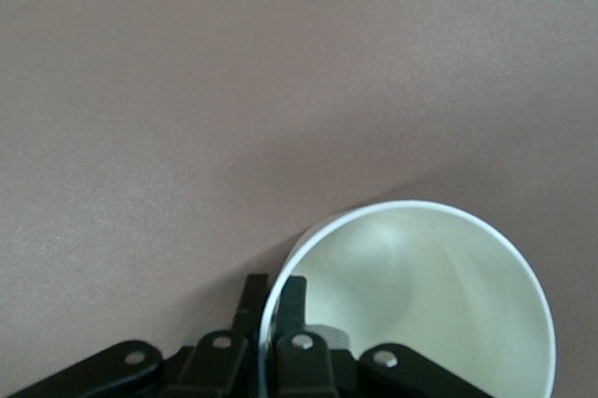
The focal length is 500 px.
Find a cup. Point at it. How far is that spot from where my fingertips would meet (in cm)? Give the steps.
Where the fingertips would meet: pixel (274, 323), depth: about 16.4 cm
Cup: pixel (414, 273), depth: about 20.3 cm
Forward = object depth - fingertip depth = 20.3 - 16.4 = 3.9 cm
Right of the fingertips: about 5.5 cm
Down from the fingertips: about -0.5 cm
Straight-line distance = sqrt(forward^2 + right^2 + down^2) = sqrt(3.9^2 + 5.5^2 + (-0.5)^2) = 6.8 cm
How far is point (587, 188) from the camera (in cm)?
22.3
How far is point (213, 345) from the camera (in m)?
0.12
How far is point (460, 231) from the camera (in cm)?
16.0
